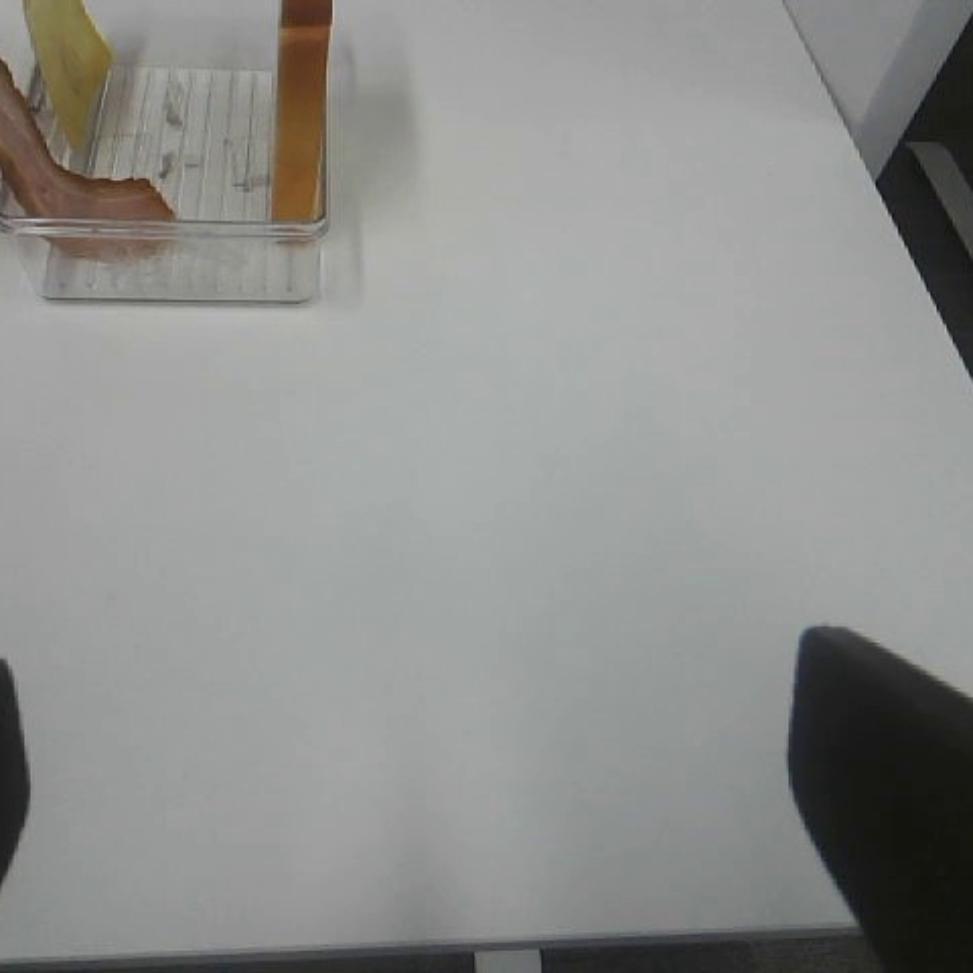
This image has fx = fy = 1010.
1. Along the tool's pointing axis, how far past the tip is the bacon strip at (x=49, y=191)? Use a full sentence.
The along-axis distance from the fingertips to the bacon strip at (x=49, y=191) works out to 0.343 m.
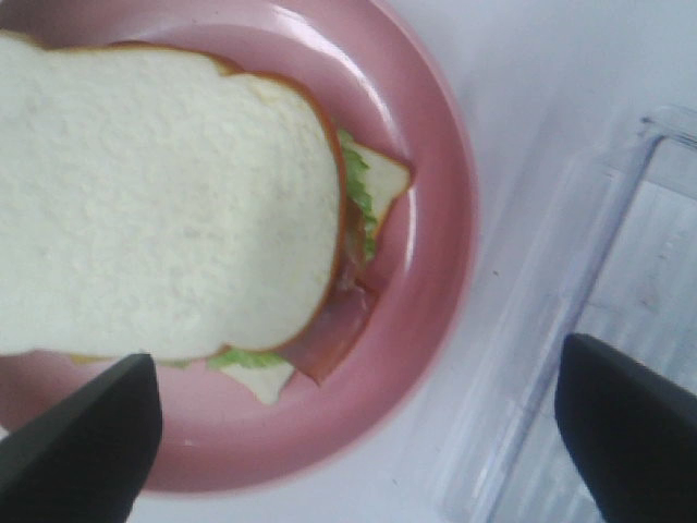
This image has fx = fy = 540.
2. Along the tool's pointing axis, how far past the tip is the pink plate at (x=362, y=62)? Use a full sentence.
The along-axis distance from the fingertips to the pink plate at (x=362, y=62) works out to 0.123 m.
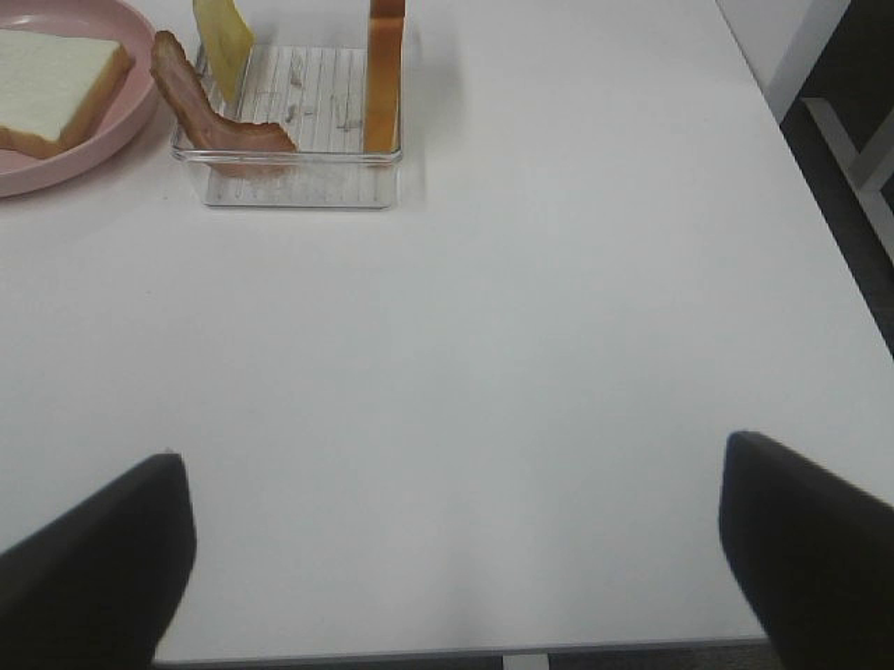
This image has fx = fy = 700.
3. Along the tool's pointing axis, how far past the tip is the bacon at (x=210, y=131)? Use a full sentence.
The along-axis distance from the fingertips to the bacon at (x=210, y=131) works out to 0.343 m.
